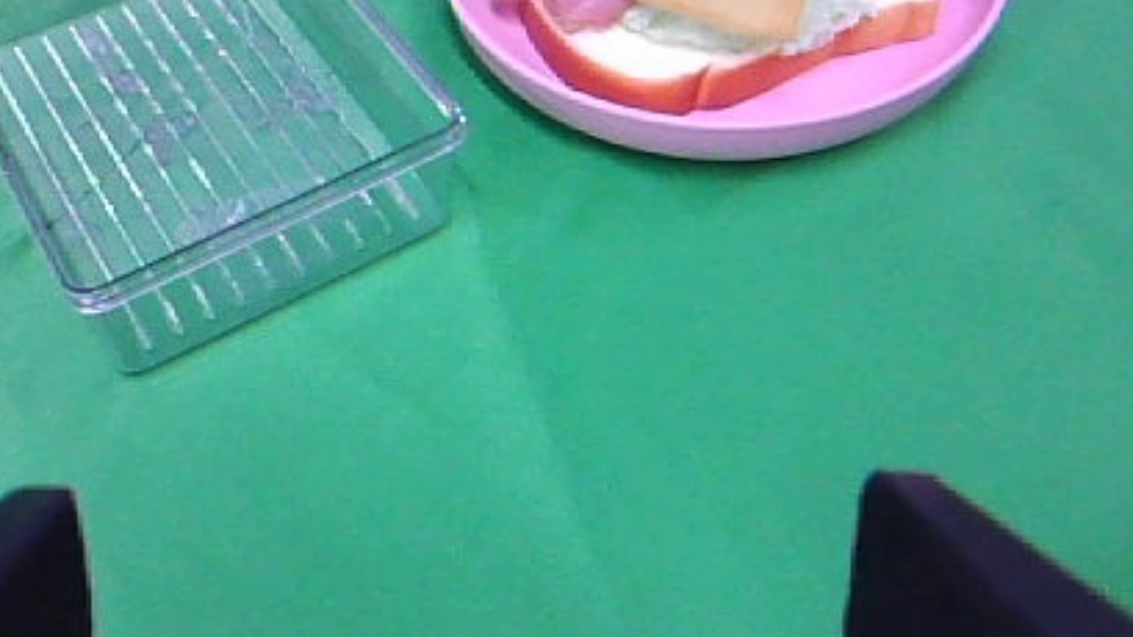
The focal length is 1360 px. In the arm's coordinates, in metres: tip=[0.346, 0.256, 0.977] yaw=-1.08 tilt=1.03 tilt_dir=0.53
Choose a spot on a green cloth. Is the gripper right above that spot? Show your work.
Green cloth: at (497, 391)
Going straight down, the gripper lands: below the picture
Gap right in the picture ≈ 0.002 m
Gap up in the picture ≈ 0.170 m
Picture right, in the arm's axes = (cos(yaw), sin(yaw)) = (cos(-1.08), sin(-1.08)) = (0.471, -0.882)
Picture up, in the arm's axes = (-sin(yaw), cos(yaw)) = (0.882, 0.471)
Move = gap right × picture right + gap up × picture up = 0.002 × (0.471, -0.882) + 0.170 × (0.882, 0.471) = (0.151, 0.078) m
New position = tip + move = (0.346, 0.256) + (0.151, 0.078) = (0.497, 0.334) m
Distance to move = √(0.151² + 0.078²) = 0.170 m
Lined up (within 0.02 m)? 0.170 ≥ 0.02, so no
